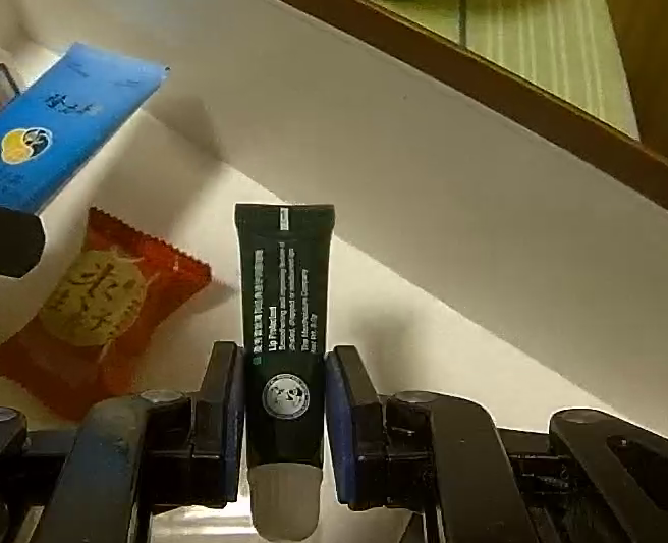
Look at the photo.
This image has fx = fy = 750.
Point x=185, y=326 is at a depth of 0.254 m.
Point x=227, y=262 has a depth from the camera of 0.266 m.
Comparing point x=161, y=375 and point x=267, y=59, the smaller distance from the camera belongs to point x=267, y=59.
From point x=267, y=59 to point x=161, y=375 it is 0.109 m.
